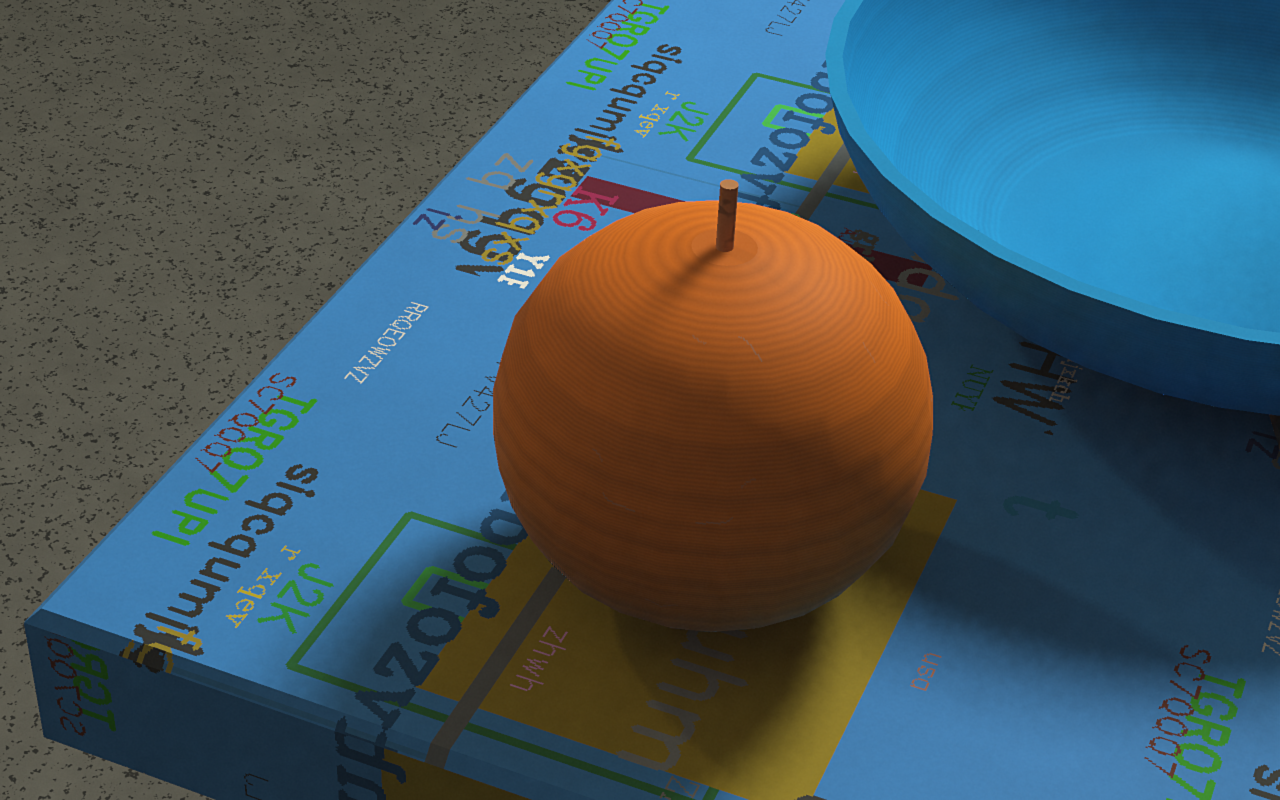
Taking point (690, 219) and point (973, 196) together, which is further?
point (973, 196)

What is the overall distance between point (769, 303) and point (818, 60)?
0.181 m

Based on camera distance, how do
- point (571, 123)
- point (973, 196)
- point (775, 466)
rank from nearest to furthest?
1. point (775, 466)
2. point (973, 196)
3. point (571, 123)

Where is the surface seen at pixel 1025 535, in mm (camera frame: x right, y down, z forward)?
(61, 21, 357)

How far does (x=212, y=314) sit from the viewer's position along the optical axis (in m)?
1.618

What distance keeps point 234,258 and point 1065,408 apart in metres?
1.348

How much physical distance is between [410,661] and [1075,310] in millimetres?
113

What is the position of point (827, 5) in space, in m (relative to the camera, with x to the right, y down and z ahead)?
(0.041, -0.086, 0.494)

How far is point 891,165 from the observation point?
36.6 cm

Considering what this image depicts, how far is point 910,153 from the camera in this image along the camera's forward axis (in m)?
0.413

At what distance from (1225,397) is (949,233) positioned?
0.161ft

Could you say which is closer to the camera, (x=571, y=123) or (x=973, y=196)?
(x=973, y=196)

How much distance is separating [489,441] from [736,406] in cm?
8.1

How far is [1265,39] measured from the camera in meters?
0.451

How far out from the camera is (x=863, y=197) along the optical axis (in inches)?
17.05

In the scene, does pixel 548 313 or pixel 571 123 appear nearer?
pixel 548 313

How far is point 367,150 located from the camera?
5.908 feet

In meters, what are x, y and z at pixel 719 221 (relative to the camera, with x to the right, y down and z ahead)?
(0.011, -0.024, 0.308)

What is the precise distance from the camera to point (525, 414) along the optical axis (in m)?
0.312

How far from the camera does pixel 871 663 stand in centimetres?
33.2

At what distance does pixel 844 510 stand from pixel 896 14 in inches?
5.83

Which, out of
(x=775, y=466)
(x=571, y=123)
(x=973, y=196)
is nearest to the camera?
(x=775, y=466)

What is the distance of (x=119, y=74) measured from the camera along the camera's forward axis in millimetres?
1880
